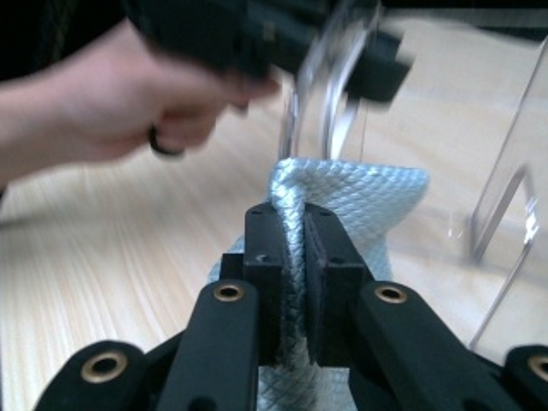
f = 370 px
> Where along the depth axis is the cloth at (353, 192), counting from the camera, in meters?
0.117 m
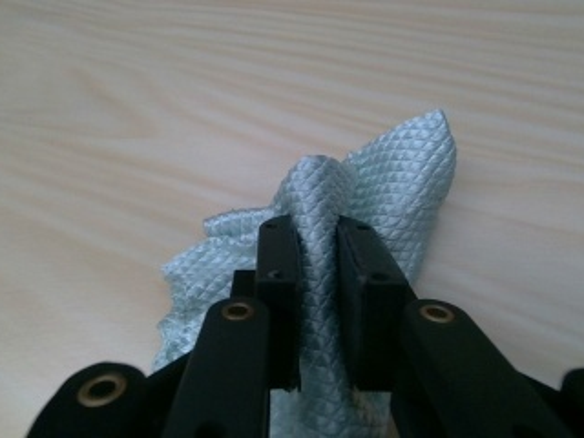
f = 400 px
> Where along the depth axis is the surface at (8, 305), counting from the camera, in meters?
0.130 m
